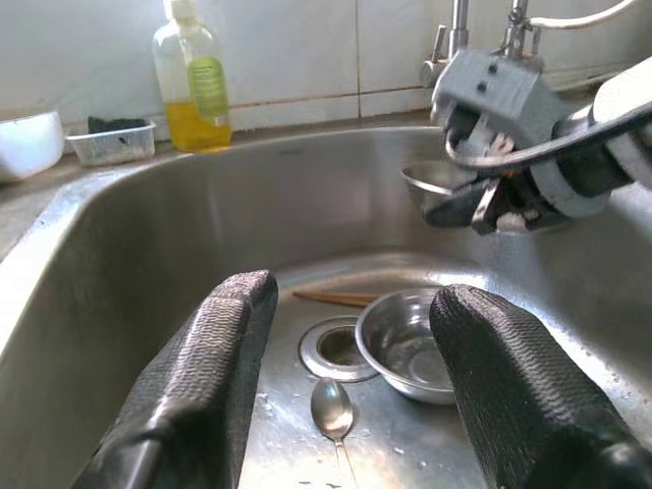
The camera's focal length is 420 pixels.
How far is the spot at column 34, row 142 located from the spot at column 44, row 171, in millimeters? No need to be exact.
Answer:
They're about 42 millimetres apart.
the depth at the spot at column 44, row 171, in millimeters? No need to be exact.
Answer:
Estimated at 406 millimetres.
how far between the spot at column 479, row 218 and the spot at column 300, row 75
Answer in millimeters. No need to be exact.
Answer:
About 359 millimetres apart.
How far is the spot at column 424, row 387 from me, looking through this camera, in millimeters? No need to be exact.
Answer:
349 millimetres.
Going by depth from the camera, is the spot at column 34, row 142 the nearer one relative to the spot at column 300, row 75? Answer yes or no.
Answer:
Yes
camera to the spot at column 479, row 218 distance pls
Answer in millimeters. No need to be exact.
Answer:
It's 248 millimetres away.
What's the distance from my viewpoint to the spot at column 319, row 369, in millimeters? No need to be exact.
Answer:
Somewhere near 423 millimetres.
The spot at column 192, row 68 to the spot at column 319, row 369, how far, in millimeters? No need to be exact.
Answer:
Around 331 millimetres.
